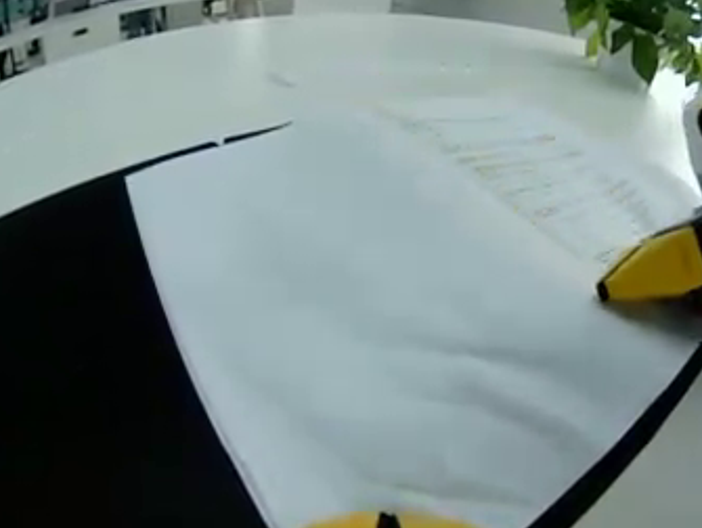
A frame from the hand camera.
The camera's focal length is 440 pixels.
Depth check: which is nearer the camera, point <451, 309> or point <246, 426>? Point <246, 426>
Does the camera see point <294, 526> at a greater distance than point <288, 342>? No
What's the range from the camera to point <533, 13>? 235.2 centimetres
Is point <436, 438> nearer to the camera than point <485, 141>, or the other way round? Point <436, 438>
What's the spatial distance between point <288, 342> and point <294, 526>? 7.2 centimetres
